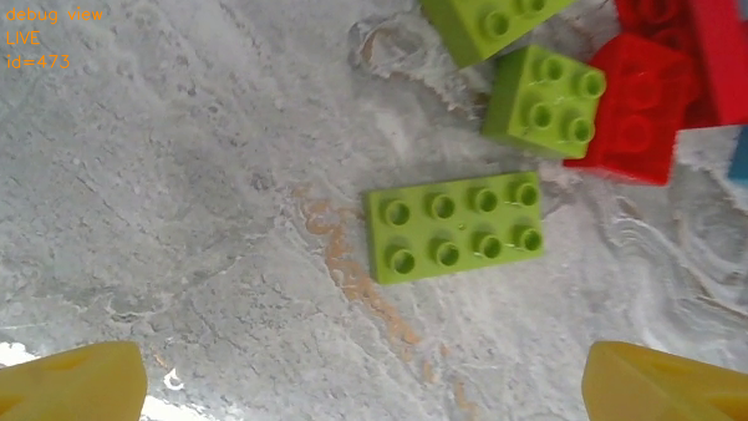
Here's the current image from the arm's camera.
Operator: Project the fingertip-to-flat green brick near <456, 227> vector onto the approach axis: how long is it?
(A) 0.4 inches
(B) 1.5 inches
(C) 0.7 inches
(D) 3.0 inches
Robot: (D)
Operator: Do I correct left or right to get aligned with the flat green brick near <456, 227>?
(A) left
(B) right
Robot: (B)
